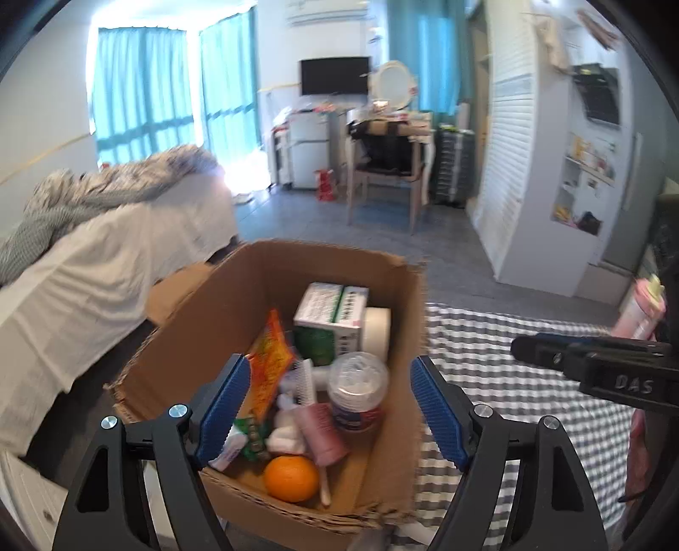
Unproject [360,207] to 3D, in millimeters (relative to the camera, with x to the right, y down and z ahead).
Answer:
(253, -672, 2046)

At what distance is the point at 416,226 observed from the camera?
177.0 cm

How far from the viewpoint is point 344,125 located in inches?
85.15

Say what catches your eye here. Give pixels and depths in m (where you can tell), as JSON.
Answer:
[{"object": "grey checked cloth", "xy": [531, 381], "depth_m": 0.249}, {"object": "open cardboard box", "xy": [190, 338], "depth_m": 0.253}, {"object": "orange snack pack", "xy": [271, 364], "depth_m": 0.260}, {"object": "clear tub", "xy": [359, 390]}, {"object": "pink bottle", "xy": [641, 309]}]

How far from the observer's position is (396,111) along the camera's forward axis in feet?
6.125

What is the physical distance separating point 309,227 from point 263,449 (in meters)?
1.669

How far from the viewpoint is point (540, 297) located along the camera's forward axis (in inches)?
43.95

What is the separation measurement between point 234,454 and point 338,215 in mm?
1862

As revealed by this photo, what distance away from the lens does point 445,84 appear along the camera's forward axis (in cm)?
168.6

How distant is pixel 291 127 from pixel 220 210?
131.2 cm

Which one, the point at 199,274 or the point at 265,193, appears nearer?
the point at 199,274

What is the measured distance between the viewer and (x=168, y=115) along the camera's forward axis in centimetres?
209.8

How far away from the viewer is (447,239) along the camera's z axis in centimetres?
161.0

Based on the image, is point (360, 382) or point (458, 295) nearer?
point (360, 382)

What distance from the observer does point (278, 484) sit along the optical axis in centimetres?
18.8

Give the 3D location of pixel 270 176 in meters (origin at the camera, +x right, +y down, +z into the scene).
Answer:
(-0.606, -1.166, 2.460)

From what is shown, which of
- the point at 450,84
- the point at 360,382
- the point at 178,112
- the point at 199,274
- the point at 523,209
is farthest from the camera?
the point at 178,112

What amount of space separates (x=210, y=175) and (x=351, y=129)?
2.746 feet
